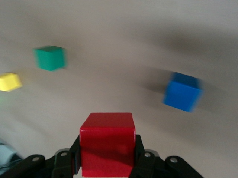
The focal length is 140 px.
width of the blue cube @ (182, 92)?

roughly 5.4 centimeters

